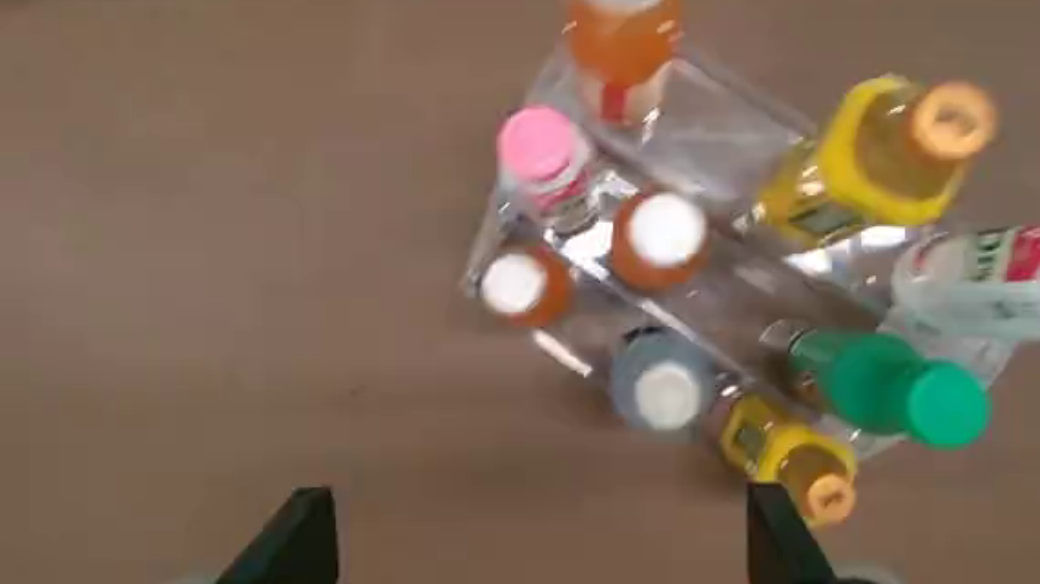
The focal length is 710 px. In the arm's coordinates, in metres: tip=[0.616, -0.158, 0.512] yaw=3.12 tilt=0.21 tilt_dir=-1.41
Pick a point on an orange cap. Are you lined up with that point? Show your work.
Orange cap: at (955, 115)
Where the gripper would land: (600, 350)
Gap right in the picture ≈ 0.147 m
Gap up in the picture ≈ 0.113 m
Picture right, in the arm's axes = (cos(yaw), sin(yaw)) = (cos(3.12), sin(3.12)) = (-1.000, 0.022)
Picture up, in the arm's axes = (-sin(yaw), cos(yaw)) = (-0.022, -1.000)
Move = gap right × picture right + gap up × picture up = 0.147 × (-1.000, 0.022) + 0.113 × (-0.022, -1.000) = (-0.149, -0.110) m
Target = tip + move = (0.616, -0.158) + (-0.149, -0.110) = (0.467, -0.268) m
Distance to move = √((-0.149)² + (-0.110)²) = 0.185 m
Lined up (within 0.02 m)? 0.185 ≥ 0.02, so no
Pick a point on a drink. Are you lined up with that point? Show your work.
Drink: at (626, 6)
Where the gripper would land: (600, 350)
Gap right in the picture ≈ 0.020 m
Gap up in the picture ≈ 0.168 m
Picture right, in the arm's axes = (cos(yaw), sin(yaw)) = (cos(3.12), sin(3.12)) = (-1.000, 0.022)
Picture up, in the arm's axes = (-sin(yaw), cos(yaw)) = (-0.022, -1.000)
Move = gap right × picture right + gap up × picture up = 0.020 × (-1.000, 0.022) + 0.168 × (-0.022, -1.000) = (-0.024, -0.168) m
Target = tip + move = (0.616, -0.158) + (-0.024, -0.168) = (0.592, -0.326) m
Distance to move = √((-0.024)² + (-0.168)²) = 0.170 m
Lined up (within 0.02 m)? 0.170 ≥ 0.02, so no
